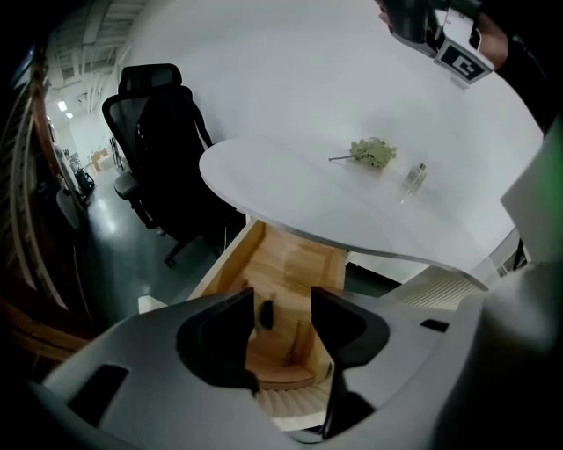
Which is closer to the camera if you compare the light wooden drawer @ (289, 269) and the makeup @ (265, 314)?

Closer: the makeup

